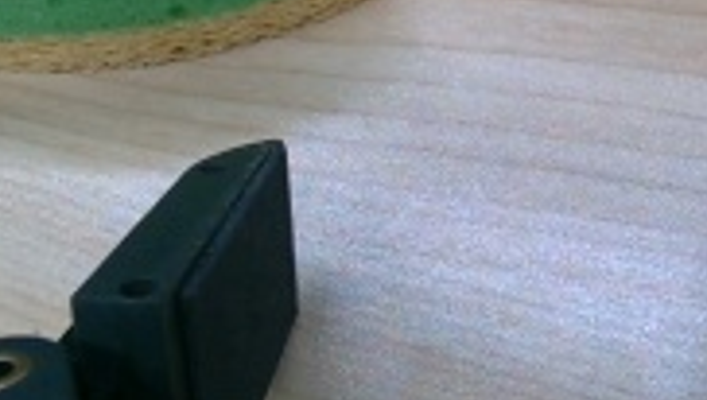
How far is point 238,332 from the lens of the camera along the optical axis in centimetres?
8.0

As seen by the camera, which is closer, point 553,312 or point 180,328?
point 180,328

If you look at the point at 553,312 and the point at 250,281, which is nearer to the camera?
the point at 250,281

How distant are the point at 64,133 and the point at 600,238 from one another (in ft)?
0.253

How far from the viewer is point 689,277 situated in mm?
106

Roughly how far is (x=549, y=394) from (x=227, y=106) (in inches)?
2.41

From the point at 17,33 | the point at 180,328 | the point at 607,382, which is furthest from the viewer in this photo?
the point at 17,33

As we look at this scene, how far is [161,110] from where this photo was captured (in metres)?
0.127

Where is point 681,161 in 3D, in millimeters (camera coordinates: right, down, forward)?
(46, -5, 113)

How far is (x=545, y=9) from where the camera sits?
12.8cm

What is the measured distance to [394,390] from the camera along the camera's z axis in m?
0.105

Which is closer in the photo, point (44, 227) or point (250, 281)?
point (250, 281)

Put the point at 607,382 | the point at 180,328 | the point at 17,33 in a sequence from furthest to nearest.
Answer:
the point at 17,33 → the point at 607,382 → the point at 180,328

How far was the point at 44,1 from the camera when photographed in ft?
0.381

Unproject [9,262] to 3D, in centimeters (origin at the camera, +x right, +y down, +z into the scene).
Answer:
(-4.5, 0.8, 11.9)

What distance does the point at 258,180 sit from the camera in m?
0.088

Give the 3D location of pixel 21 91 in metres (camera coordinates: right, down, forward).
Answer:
(-0.048, -0.016, 0.131)

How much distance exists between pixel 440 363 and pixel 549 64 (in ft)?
0.158

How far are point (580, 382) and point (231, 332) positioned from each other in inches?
1.84

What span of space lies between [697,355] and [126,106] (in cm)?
8.7

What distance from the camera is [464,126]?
0.394 ft

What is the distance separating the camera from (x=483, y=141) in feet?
0.389
